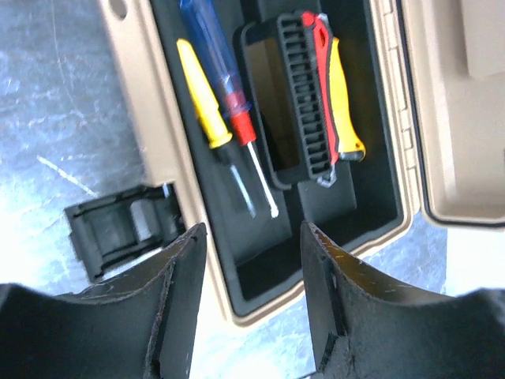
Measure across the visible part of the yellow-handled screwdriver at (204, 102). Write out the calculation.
Physical span ≈ 14.9 cm
Edge pixels: (179, 39), (251, 216)
Span in pixels = √((251 − 179)² + (216 − 39)²) = 191 px
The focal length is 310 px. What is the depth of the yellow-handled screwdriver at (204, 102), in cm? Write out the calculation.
Distance from the camera = focal length × physical span / span in pixels = 310 × 14.9 / 191 = 24.2 cm
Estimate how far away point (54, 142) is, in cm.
30.2
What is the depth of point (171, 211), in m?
0.207
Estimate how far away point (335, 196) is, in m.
0.327
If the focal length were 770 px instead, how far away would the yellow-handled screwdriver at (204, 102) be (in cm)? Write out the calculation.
Distance from the camera = focal length × physical span / span in pixels = 770 × 14.9 / 191 = 60.1 cm
